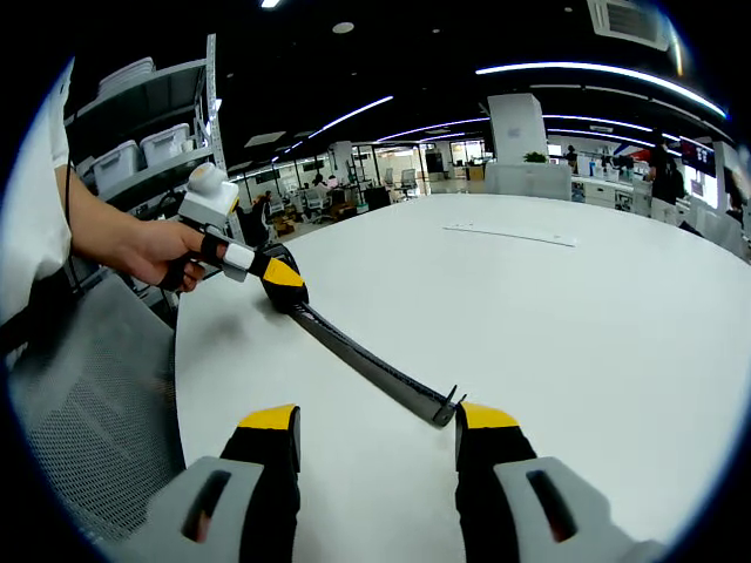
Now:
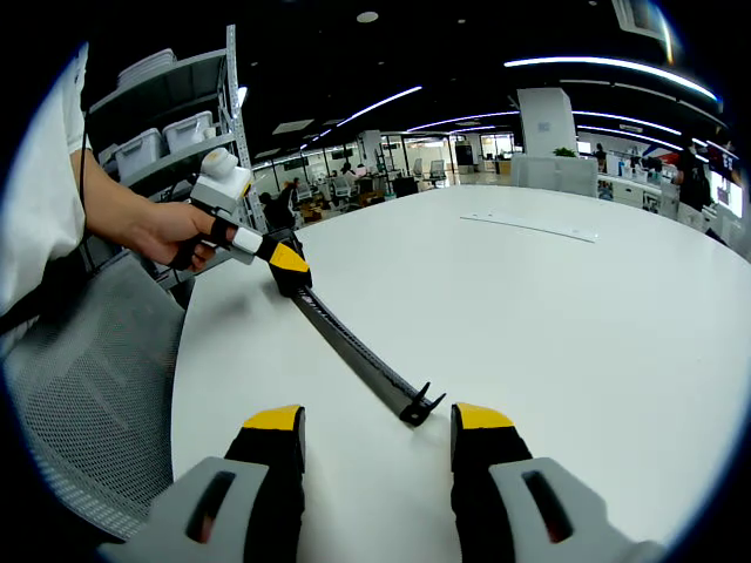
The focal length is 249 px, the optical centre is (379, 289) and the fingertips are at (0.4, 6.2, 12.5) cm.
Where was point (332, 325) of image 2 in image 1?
[340, 340]
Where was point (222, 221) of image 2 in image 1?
[212, 237]
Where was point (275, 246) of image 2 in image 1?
[267, 262]
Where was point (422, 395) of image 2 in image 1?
[449, 398]
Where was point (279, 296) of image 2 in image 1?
[275, 313]
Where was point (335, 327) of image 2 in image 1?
[343, 342]
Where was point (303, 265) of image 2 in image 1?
[298, 280]
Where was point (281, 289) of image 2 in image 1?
[275, 305]
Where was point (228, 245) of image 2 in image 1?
[219, 263]
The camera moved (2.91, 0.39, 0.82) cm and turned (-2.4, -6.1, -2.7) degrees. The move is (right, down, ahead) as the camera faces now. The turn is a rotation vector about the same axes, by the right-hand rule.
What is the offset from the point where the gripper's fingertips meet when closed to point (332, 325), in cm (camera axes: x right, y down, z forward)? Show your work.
Same point in image 1: (340, 340)
Lens distortion: small
With the camera's turn undone = (340, 340) rotated by (2.4, 6.1, 2.7) degrees = (365, 327)
Shift in x = 365 - 332 = 33 px
Pixels from centre = 365 - 379 = -14 px
Depth = (focal length × move right - pixels from centre × move ahead) / shift = (249 × 2.91 - (-14) × 0.82) / 33 = (724.59 - (-11.48)) / 33 = 736.07 / 33 = 22.3 cm
Right of the camera = (x - centre x) × depth / focal length = (332 - 379) × 22.3 / 249 = -4.2 cm
Down from the camera = (y - centre y) × depth / focal length = (325 - 289) × 22.3 / 249 = 3.2 cm
From the fingertips = (right, down, depth) - fingertips = (-4.2, 3.2, 22.3) - (0.4, 6.2, 12.5) = (-4.6, -3.0, 9.8) cm
Is that point where the fingertips would close? no
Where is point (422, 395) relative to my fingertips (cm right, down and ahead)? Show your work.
Same point in image 1: (449, 398)
Lens distortion: small
With the camera's turn undone = (449, 398) rotated by (2.4, 6.1, 2.7) degrees = (472, 393)
Shift in x = 472 - 422 = 50 px
Pixels from centre = 472 - 379 = 93 px
Depth = (focal length × move right - pixels from centre × move ahead) / shift = (249 × 2.91 - 93 × 0.82) / 50 = (724.59 - 76.26) / 50 = 648.33 / 50 = 13.0 cm
Right of the camera ≈ 2.4 cm
Down from the camera ≈ 5.9 cm
From the fingertips = (right, down, depth) - fingertips = (2.4, 5.9, 13.0) - (0.4, 6.2, 12.5) = (2.0, -0.3, 0.5) cm
Is that point where the fingertips would close? maybe
